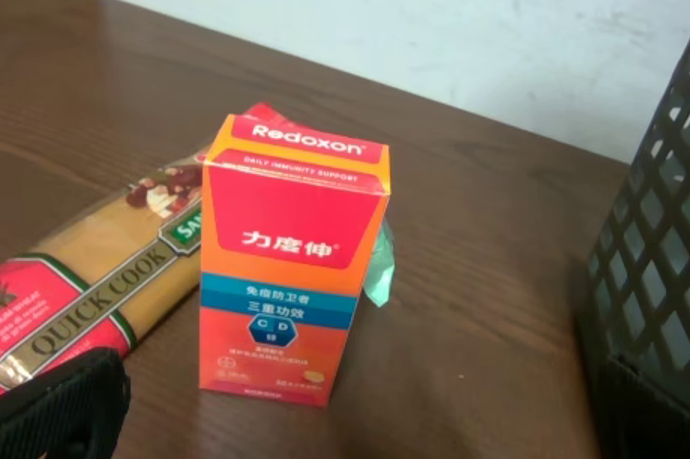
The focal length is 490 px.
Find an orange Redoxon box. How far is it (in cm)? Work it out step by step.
Location: (291, 257)
Opposite edges: (202, 248), (365, 274)
Size in the image = √((365 - 202)² + (274 - 248)²) = 165 px
Physical size ≈ 6.6 cm
Depth = focal length × physical size / size in the image = 490 × 6.6 / 165 = 19.6 cm
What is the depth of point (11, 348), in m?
0.219
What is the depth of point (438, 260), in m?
0.378
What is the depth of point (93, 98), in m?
0.462
